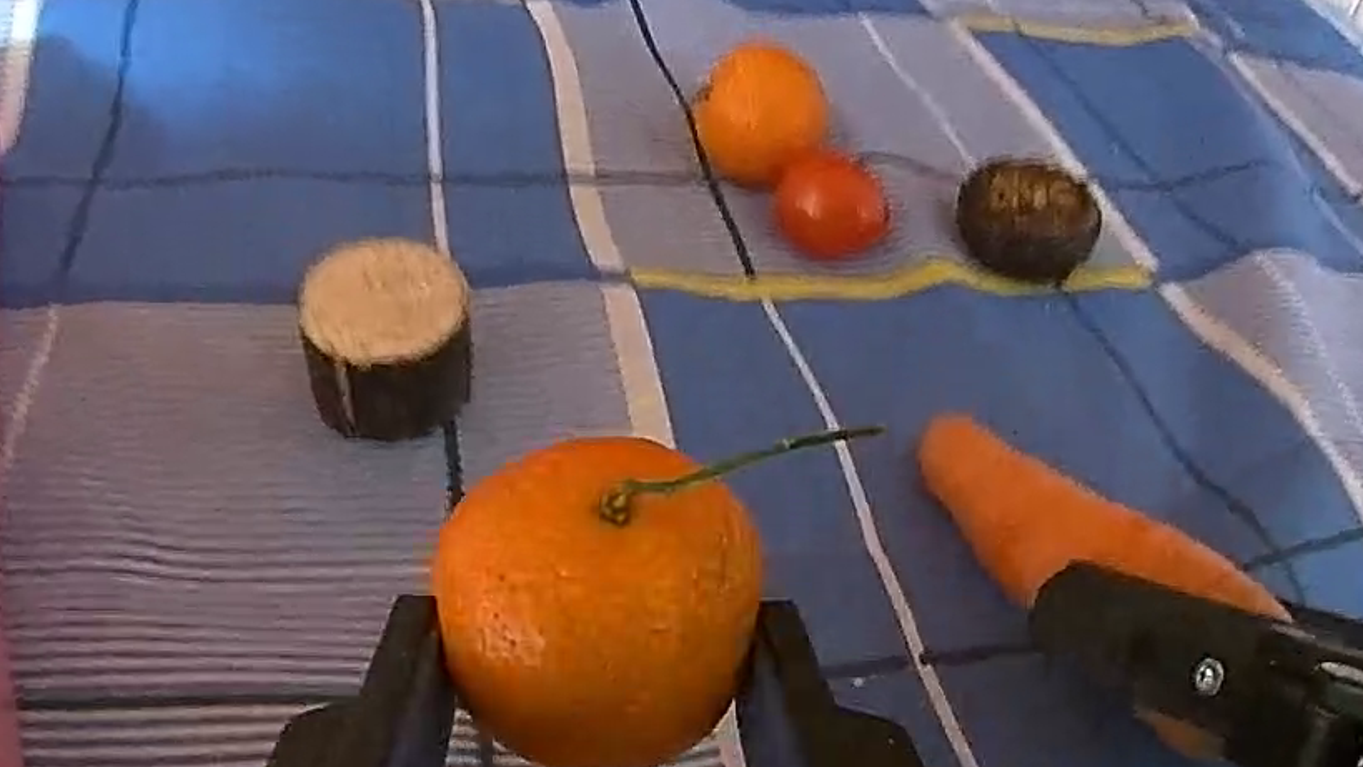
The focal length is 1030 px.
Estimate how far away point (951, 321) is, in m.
0.249
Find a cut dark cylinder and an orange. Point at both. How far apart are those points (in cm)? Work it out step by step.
Cut dark cylinder: pixel (381, 320), depth ≈ 19.5 cm
Orange: pixel (594, 643), depth ≈ 10.0 cm
Gap in the image plane ≈ 5.4 cm
Depth gap = 19.5 - 10.0 = 9.5 cm
Straight-line distance = √(gap in the image plane² + depth gap²) = √(5.4² + 9.5²) = 10.9 cm
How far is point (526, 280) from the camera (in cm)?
24.4
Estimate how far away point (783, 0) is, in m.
0.372
